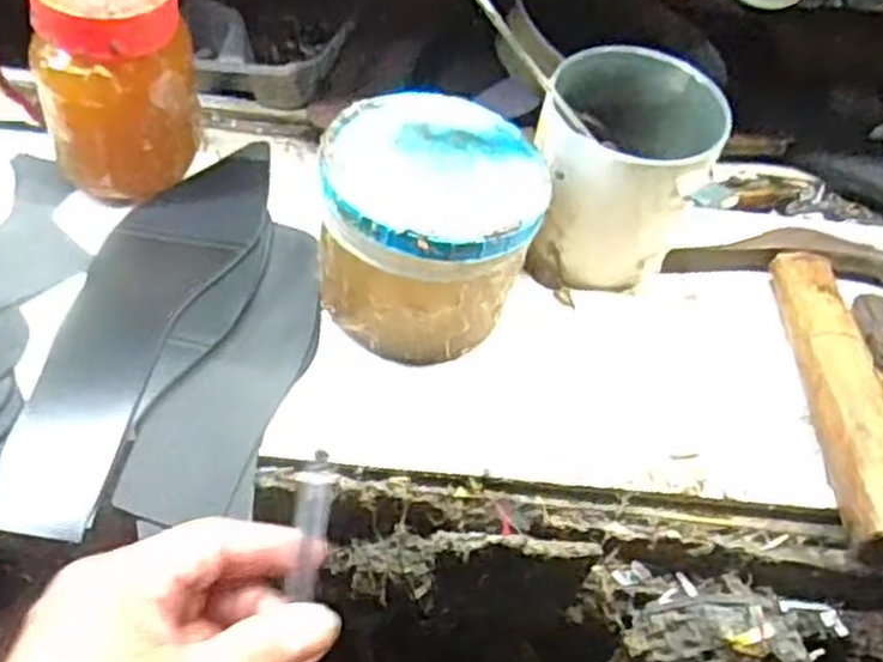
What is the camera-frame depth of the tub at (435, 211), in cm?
43.8
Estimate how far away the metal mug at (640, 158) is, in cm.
46.4
